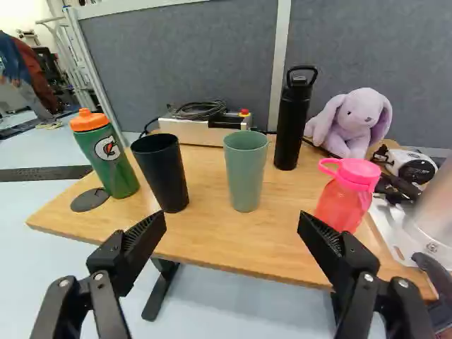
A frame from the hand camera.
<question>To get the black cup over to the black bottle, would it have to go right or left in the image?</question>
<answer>Right</answer>
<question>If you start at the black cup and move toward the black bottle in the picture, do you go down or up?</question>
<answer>Up</answer>
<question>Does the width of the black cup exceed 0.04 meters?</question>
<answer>Yes</answer>
